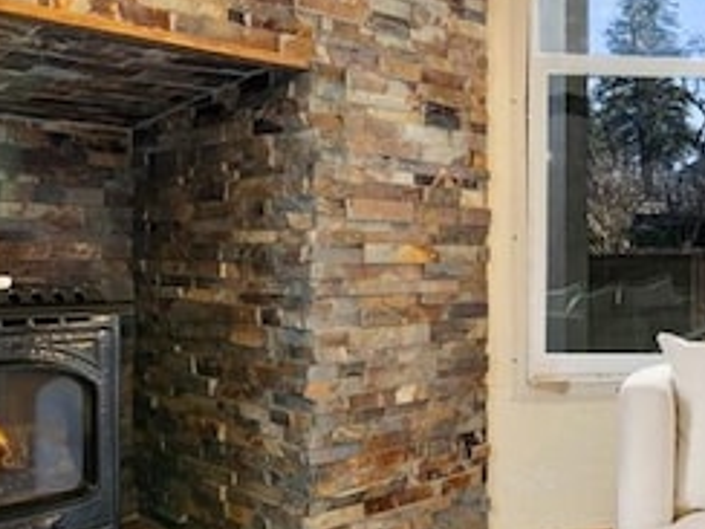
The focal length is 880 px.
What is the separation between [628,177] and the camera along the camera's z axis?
2.82 metres

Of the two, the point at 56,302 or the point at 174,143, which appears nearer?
the point at 56,302

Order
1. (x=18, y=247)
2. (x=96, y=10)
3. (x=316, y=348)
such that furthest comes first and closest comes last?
(x=18, y=247)
(x=316, y=348)
(x=96, y=10)

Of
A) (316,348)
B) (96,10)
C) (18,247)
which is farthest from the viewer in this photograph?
(18,247)

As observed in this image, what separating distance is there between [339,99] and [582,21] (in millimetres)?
1035

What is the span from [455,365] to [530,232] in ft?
1.71

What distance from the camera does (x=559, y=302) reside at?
2795 millimetres

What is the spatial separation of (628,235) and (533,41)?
2.29 ft

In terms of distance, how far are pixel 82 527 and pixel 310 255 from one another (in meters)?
0.80

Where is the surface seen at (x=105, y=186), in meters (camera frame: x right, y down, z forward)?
(-0.73, -0.24, 2.78)

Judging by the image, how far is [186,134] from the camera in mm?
2597

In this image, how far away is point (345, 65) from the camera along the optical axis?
7.32ft

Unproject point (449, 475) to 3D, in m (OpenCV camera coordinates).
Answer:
(0.28, 0.60, 2.49)

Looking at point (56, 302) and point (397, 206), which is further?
point (397, 206)

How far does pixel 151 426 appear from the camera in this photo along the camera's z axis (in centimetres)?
277

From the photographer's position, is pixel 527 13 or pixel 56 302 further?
pixel 527 13

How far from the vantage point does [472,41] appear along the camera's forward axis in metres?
2.55

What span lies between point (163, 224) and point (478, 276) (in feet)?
3.09

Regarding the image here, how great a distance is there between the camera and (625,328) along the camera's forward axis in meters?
2.81

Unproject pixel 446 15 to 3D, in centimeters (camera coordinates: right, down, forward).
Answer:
(27, -70, 247)

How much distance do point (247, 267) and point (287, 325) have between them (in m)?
0.22

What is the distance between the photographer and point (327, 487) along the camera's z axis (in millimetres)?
2219

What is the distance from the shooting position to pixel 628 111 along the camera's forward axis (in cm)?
282
